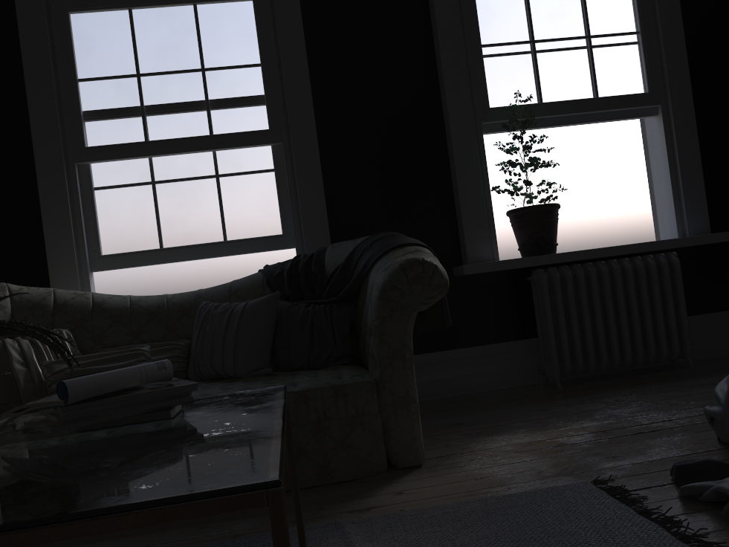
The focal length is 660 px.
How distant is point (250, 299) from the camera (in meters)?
3.87

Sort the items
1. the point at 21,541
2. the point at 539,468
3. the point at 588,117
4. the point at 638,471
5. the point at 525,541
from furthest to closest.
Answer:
1. the point at 588,117
2. the point at 539,468
3. the point at 638,471
4. the point at 525,541
5. the point at 21,541

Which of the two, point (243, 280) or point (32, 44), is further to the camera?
point (32, 44)

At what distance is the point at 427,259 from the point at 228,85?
2.29 meters

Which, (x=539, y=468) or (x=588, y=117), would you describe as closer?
(x=539, y=468)

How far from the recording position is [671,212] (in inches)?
191

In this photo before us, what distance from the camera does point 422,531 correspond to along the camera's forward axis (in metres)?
2.17

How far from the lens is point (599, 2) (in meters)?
4.85

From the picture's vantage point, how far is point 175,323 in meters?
3.82

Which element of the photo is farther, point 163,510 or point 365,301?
point 365,301

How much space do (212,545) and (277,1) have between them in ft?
11.8

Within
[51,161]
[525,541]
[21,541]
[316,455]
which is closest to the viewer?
[21,541]

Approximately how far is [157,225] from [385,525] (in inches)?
114

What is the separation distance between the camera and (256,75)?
4545mm

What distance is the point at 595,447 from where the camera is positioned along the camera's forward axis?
292cm

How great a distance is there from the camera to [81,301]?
3824 mm

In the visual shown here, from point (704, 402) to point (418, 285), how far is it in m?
1.77

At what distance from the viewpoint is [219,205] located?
14.8 ft

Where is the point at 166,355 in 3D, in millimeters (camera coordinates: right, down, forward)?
(-1091, 452, 3621)

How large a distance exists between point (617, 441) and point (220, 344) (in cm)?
201

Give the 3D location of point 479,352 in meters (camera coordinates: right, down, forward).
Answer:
(0.82, 0.57, 4.70)

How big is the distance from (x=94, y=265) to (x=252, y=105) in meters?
1.51

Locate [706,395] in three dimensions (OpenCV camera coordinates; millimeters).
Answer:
(1906, 682, 3648)
